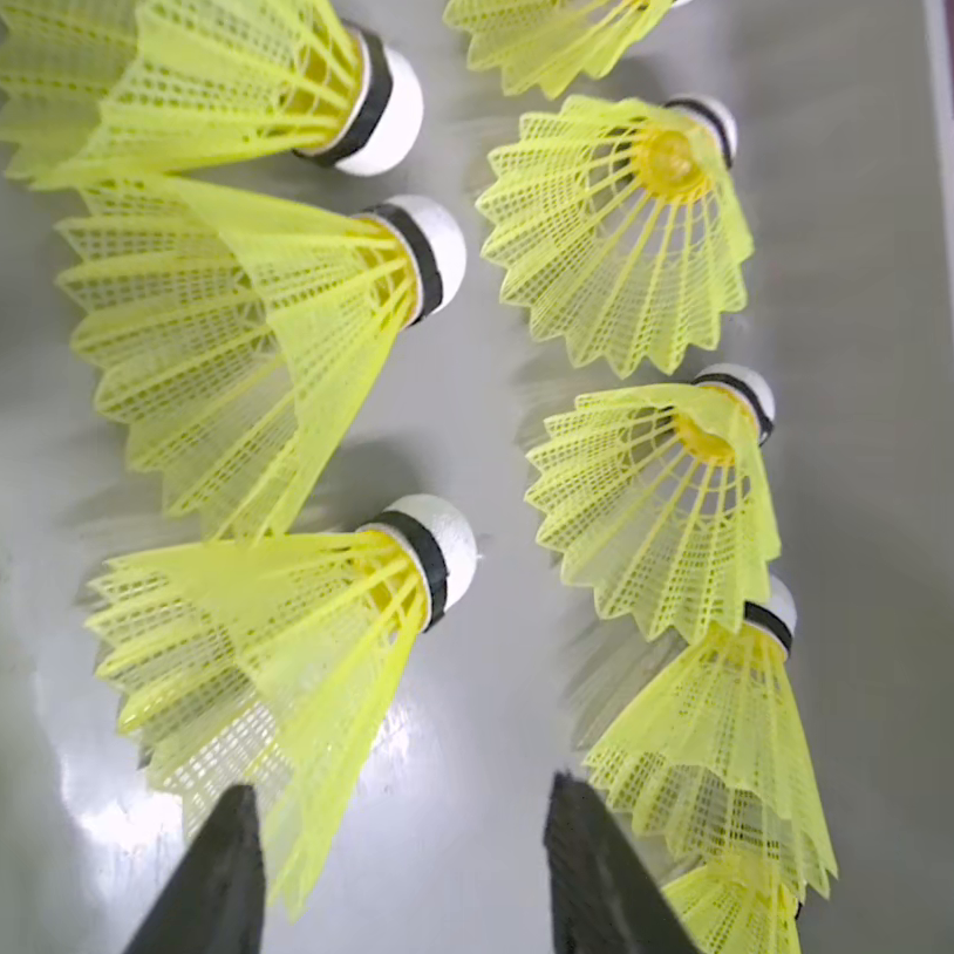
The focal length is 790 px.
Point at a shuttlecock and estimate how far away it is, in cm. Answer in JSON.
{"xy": [254, 668], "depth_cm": 12.3}
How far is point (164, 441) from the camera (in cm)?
16.0
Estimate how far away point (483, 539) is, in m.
0.208
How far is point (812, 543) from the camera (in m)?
0.267
